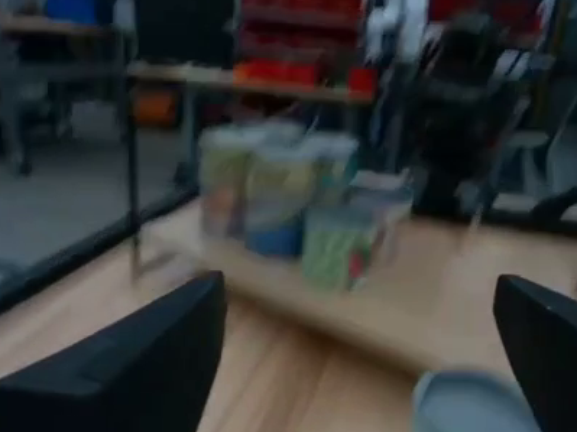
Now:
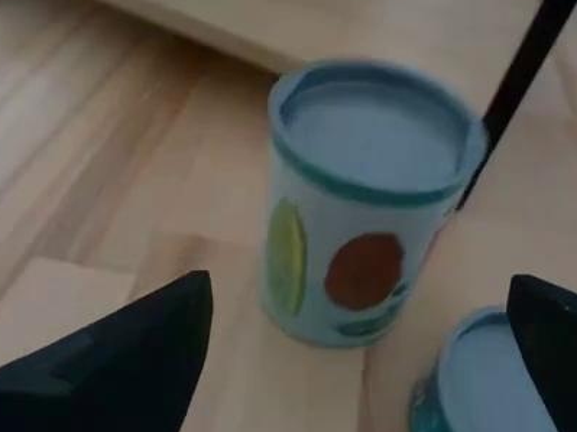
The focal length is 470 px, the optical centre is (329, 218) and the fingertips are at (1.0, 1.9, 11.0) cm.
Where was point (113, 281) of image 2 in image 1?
out of view
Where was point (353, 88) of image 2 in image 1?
[466, 388]
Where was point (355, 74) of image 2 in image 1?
[464, 376]
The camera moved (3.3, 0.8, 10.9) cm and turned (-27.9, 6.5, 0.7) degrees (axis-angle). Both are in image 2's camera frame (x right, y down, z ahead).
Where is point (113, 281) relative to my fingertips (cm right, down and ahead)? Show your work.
In image 1: out of view, so can't triangulate
Depth by eye: about 18.5 cm
Right of the camera = (x - centre x) * depth / focal length = (113 - 329) * 18.5 / 470 = -8.5 cm
Down from the camera = (y - centre y) * depth / focal length = (281 - 218) * 18.5 / 470 = 2.5 cm
From the fingertips = (right, down, depth) - fingertips = (-8.5, 2.5, 18.5) - (1.0, 1.9, 11.0) = (-9.5, 0.6, 7.5) cm
Is that point where the fingertips would close? no
